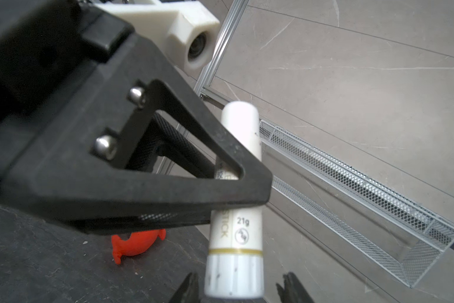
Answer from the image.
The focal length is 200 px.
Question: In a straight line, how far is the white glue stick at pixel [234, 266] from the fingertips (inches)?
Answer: 0.7

